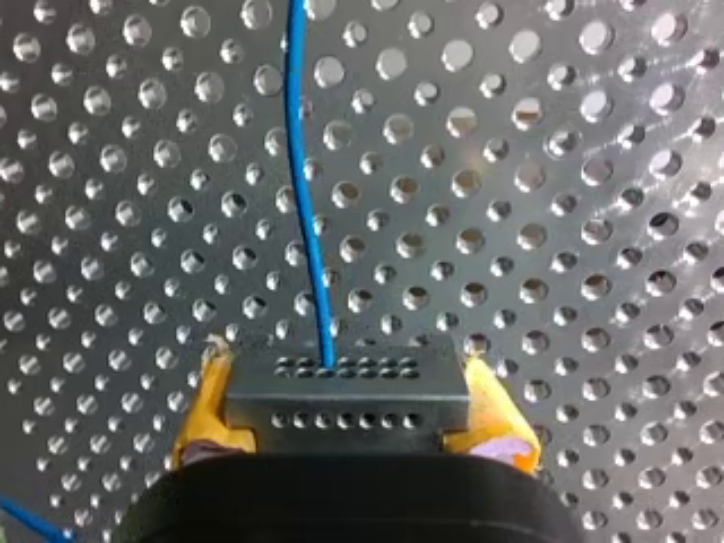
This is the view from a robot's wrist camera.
> Distance of the surface at [136, 193] relative to the surface at [331, 195]? Tell me briefly.
They're about 7.0 centimetres apart.
> What's the distance to the surface at [136, 193] from the camera position? Tell me briefly.
That's 24.0 centimetres.
> does the surface at [510, 288] exceed 41 centimetres in distance from the camera
Write 1 for yes and 0 for no.
0
> Please determine how far apart the surface at [510, 288] and the surface at [283, 243] are. Tell me briefly.
About 8.1 centimetres apart.
> Compared with the surface at [127, 347], is the surface at [30, 75] farther from the camera? Write 1 for yes and 0 for no.
0
> please estimate depth for the surface at [331, 195]
Tell me briefly.
About 23.2 centimetres from the camera.
> How much distance separates the camera from the surface at [378, 512]? Tell me briefly.
I'd estimate 7.7 centimetres.
